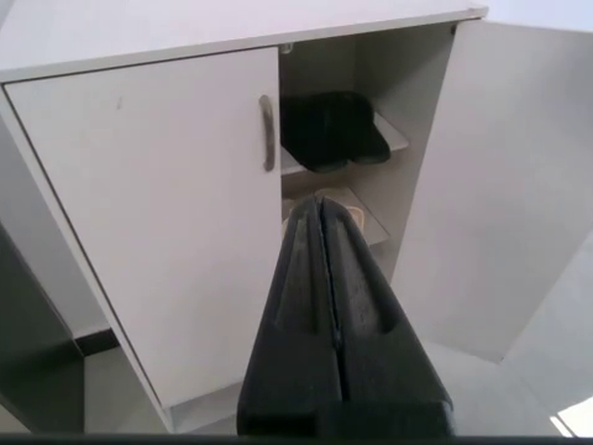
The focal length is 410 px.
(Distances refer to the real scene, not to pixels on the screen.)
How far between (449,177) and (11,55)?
0.513 m

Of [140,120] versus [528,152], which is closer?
[140,120]

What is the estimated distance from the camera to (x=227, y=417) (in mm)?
824

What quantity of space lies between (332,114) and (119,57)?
356 millimetres

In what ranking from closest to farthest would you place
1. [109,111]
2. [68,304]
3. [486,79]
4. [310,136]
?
[109,111], [486,79], [310,136], [68,304]

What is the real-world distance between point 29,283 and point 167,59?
57.3 cm

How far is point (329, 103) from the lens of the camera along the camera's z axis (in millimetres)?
646

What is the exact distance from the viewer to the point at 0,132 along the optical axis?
58.0cm

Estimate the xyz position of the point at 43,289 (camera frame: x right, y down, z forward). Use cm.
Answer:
(-49.1, 13.0, 77.8)

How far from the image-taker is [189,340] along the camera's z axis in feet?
2.047

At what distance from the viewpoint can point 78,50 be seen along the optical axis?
34.4 centimetres

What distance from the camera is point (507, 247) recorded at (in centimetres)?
62.7

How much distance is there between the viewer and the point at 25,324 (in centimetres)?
66.4

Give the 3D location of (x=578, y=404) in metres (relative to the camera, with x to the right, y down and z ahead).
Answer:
(0.605, 0.392, 0.895)

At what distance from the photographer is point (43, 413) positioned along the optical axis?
2.152ft

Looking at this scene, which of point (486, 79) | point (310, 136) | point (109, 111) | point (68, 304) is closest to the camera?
point (109, 111)

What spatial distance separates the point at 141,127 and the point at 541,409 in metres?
0.966

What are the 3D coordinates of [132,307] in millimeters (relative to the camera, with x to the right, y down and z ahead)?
(-216, 111, 530)

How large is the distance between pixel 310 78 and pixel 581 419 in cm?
89.3

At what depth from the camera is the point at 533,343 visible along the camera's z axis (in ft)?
3.199

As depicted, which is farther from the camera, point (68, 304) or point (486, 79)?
point (68, 304)

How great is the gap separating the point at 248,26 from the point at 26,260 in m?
0.606

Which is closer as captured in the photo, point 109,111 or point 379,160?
point 109,111
